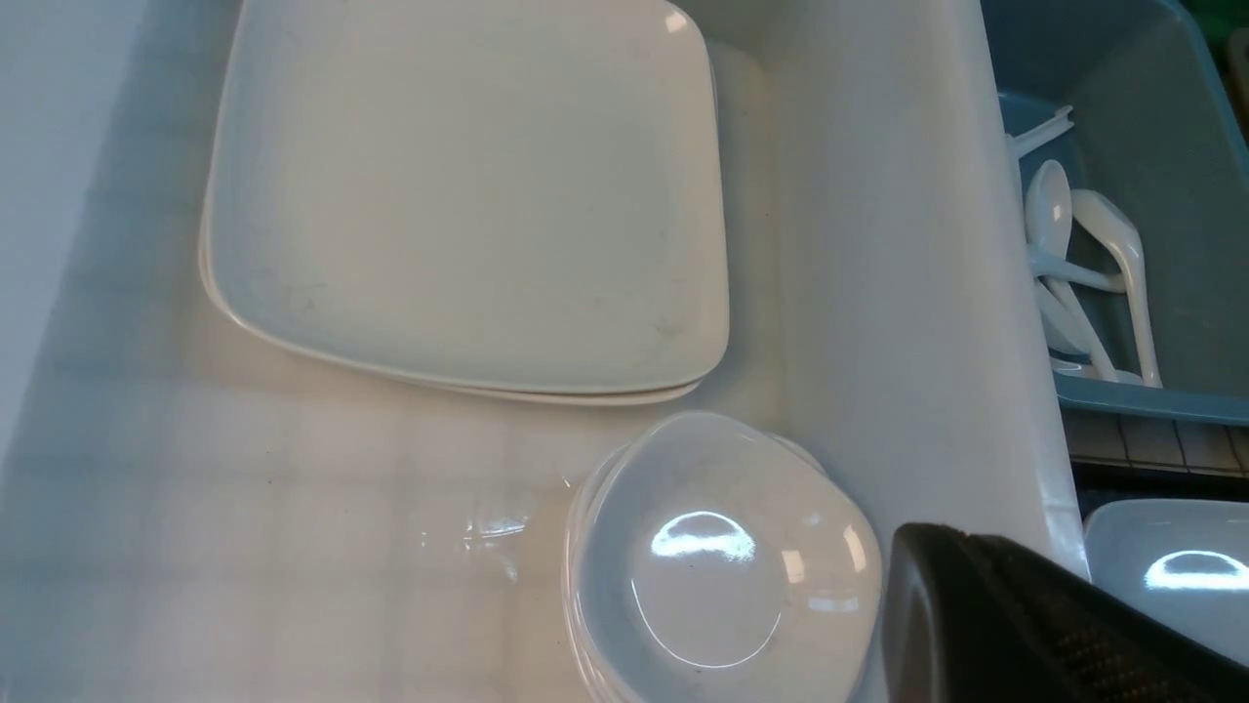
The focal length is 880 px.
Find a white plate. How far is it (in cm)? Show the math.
Position in the image: (465, 208)
Edges: (206, 197), (720, 197)
Apparent size = 720 - 206 = 514 px
Actual size ≈ 24.5 cm
Depth = focal length × actual size / apparent size = 880 × 24.5 / 514 = 41.9 cm
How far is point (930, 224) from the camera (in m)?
0.38
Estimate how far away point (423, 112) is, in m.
0.43
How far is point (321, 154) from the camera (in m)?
0.40
